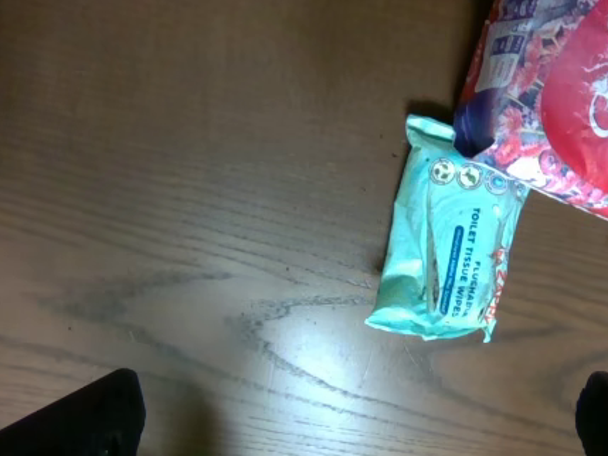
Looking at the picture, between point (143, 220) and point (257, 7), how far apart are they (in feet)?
0.450

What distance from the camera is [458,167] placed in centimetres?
23.7

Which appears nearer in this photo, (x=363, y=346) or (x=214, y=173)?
(x=214, y=173)

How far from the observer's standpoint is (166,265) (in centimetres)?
29.1

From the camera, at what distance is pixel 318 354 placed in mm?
300

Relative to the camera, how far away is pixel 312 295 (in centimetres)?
29.0

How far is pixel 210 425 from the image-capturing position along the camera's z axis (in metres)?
0.317

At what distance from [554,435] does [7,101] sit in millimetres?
404

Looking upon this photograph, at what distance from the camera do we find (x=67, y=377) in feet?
1.029

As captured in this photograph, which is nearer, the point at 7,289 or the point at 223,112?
the point at 223,112

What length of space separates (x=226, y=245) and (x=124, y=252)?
0.201 ft

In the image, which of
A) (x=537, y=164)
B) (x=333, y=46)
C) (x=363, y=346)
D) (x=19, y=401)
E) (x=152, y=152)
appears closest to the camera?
(x=537, y=164)

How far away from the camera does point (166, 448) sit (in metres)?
0.323

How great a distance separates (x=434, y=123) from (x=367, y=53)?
5.4cm

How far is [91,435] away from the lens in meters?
0.086

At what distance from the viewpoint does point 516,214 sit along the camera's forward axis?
243 millimetres

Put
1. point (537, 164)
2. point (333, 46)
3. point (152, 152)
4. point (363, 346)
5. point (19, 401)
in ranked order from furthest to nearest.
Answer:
point (19, 401)
point (363, 346)
point (152, 152)
point (333, 46)
point (537, 164)

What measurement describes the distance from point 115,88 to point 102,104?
0.038 feet

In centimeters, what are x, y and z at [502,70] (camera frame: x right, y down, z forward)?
(8.8, -7.0, 19.6)

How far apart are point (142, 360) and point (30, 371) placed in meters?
0.072

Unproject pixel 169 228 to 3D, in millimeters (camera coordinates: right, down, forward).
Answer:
(-79, 1, 285)

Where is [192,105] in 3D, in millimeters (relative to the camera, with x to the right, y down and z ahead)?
(-62, -68, 267)
